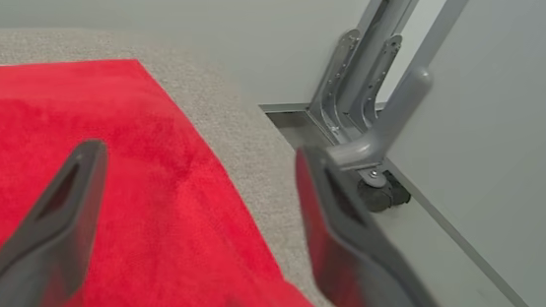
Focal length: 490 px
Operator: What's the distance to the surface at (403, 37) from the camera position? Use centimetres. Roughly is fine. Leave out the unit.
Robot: 83
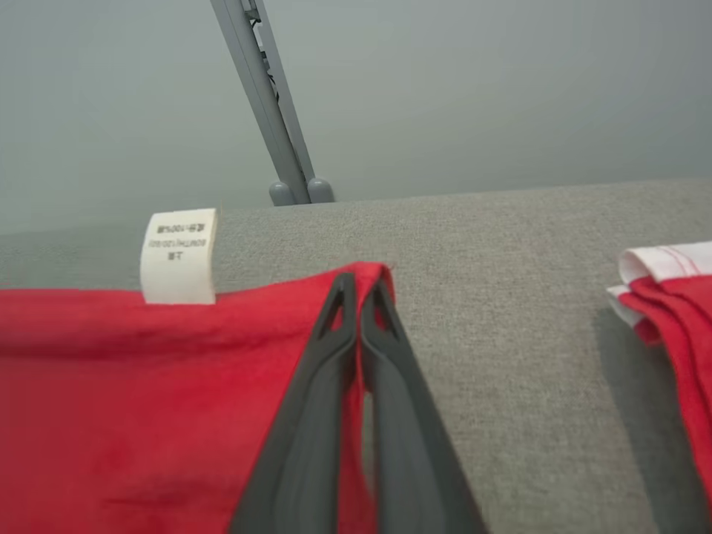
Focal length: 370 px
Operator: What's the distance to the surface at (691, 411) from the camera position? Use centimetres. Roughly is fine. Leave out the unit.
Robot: 10
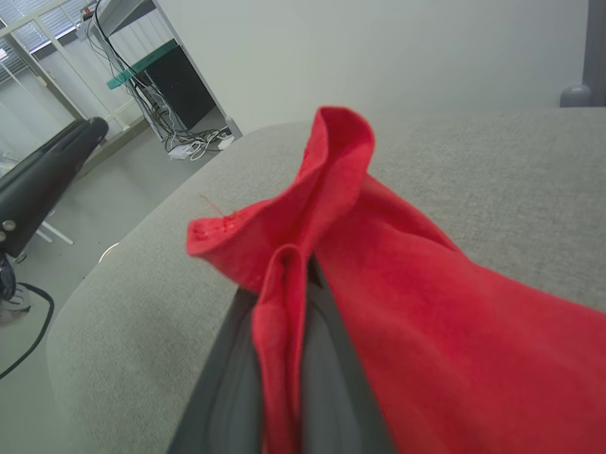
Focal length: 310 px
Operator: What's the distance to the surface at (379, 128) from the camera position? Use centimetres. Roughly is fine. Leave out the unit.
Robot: 38
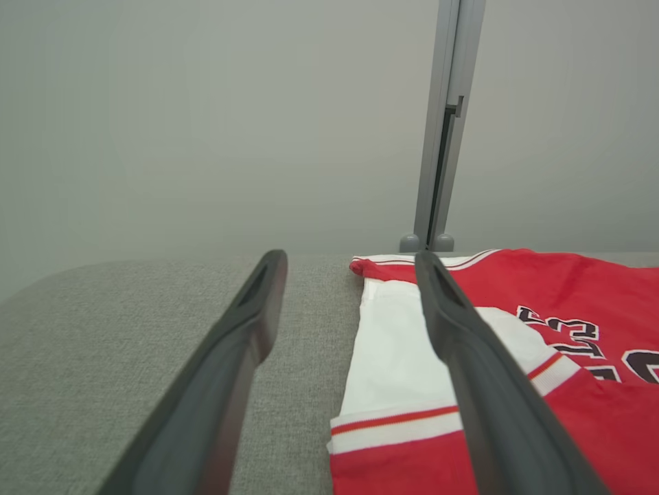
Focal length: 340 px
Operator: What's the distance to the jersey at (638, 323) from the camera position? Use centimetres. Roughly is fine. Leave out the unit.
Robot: 25
